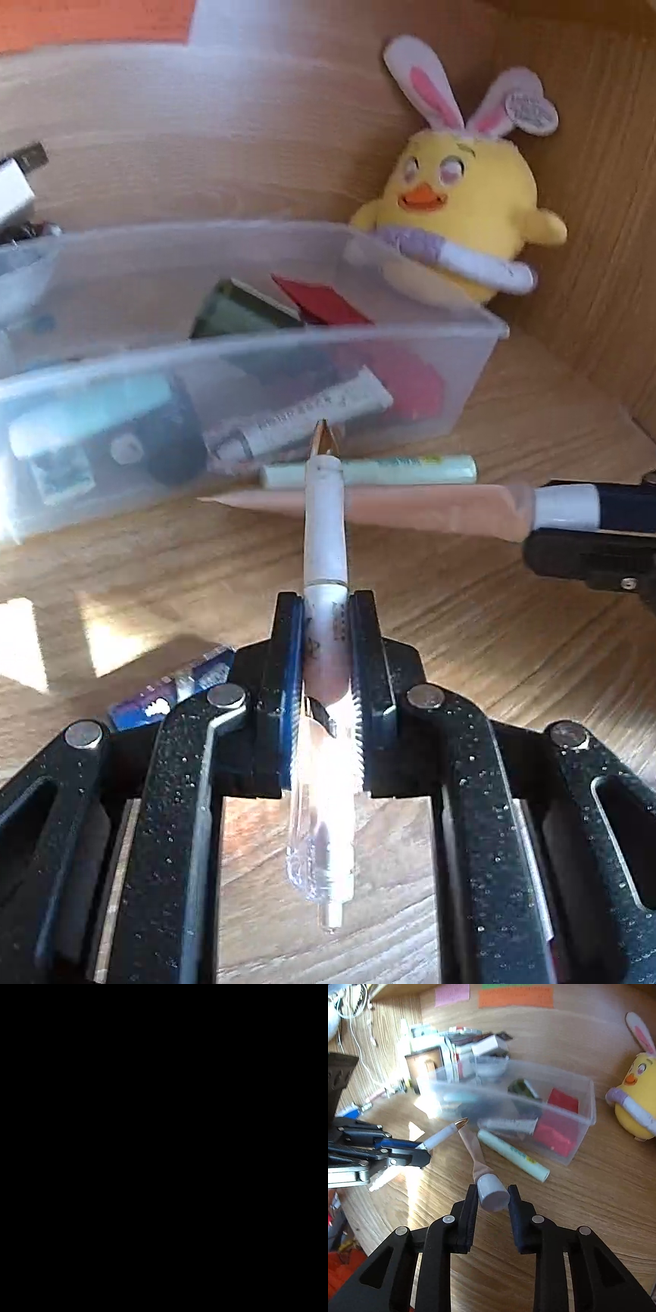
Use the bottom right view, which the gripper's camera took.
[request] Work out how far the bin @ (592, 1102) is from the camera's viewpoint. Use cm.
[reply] 15.5 cm
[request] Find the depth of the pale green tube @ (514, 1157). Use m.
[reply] 0.178 m
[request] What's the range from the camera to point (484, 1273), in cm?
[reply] 10.2 cm
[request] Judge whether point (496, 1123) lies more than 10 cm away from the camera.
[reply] yes
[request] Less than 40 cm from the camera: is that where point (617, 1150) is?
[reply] yes
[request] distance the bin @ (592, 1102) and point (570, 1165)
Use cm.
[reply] 8.5 cm
